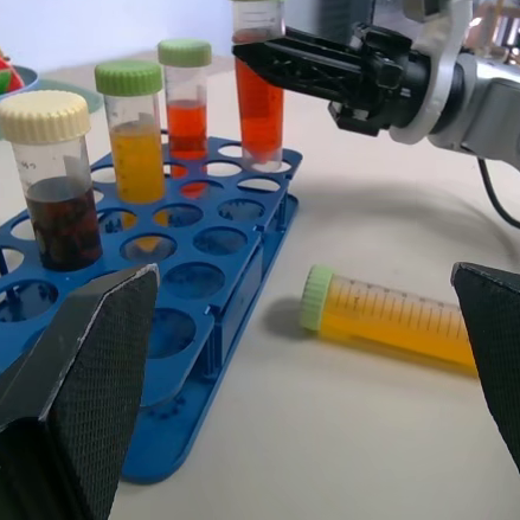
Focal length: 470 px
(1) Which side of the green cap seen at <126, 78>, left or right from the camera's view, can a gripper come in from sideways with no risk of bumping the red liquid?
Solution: left
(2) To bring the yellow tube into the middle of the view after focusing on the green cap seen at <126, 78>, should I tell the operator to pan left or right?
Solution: right
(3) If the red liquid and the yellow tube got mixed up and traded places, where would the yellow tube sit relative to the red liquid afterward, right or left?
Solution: left
